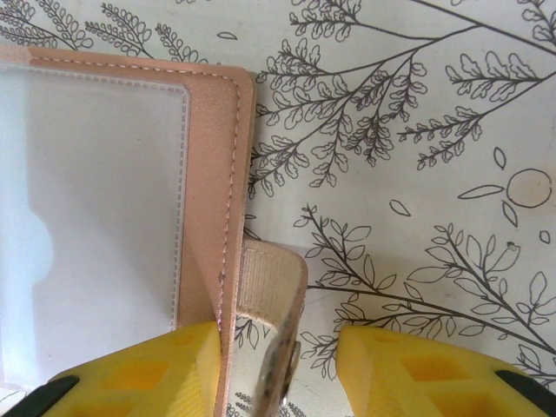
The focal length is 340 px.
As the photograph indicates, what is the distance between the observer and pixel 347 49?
0.076m

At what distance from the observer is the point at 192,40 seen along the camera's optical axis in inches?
3.26

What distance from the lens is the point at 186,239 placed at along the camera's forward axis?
3.49 inches

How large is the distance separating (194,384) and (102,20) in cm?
9.1

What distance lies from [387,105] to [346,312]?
52 mm

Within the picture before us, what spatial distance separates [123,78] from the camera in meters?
0.083

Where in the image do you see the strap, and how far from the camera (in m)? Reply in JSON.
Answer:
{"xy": [276, 295], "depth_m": 0.088}

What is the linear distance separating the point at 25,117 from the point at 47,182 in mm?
18

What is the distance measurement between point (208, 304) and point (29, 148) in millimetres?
64

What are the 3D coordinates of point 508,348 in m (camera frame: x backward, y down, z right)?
(-0.082, 0.034, 0.056)

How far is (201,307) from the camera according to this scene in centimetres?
9.1

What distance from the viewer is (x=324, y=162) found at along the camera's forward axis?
8.2 centimetres

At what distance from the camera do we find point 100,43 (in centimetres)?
8.7

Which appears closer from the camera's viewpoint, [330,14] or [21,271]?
[330,14]

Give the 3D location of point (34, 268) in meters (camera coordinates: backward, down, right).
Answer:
(-0.098, 0.017, -0.072)

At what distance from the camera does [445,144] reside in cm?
7.6

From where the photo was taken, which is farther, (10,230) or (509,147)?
(10,230)
